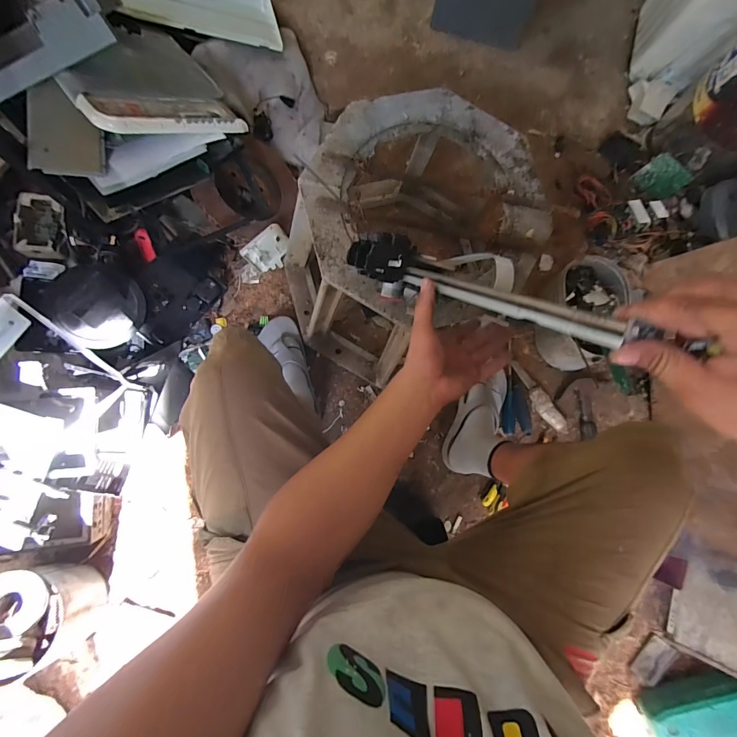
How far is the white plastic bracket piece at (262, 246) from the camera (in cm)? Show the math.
Edge pixels: (250, 264), (287, 234)
Real size ≈ 10.9 cm
Size in pixels = √((287 - 250)² + (264 - 234)²) = 48 px
Focal length ≈ 380 px
Depth = focal length · real size / size in pixels = 380 · 10.9 / 48 = 86.3 cm
